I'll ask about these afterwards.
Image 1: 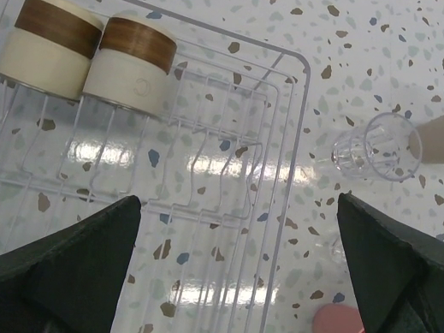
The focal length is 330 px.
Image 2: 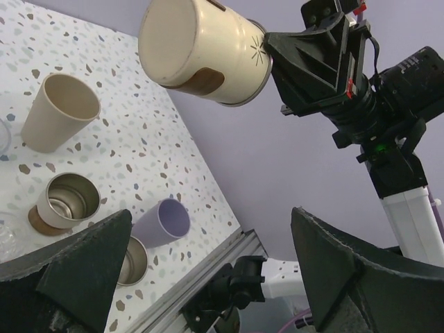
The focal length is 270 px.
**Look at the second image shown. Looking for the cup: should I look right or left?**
Left

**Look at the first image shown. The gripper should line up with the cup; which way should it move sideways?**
Left

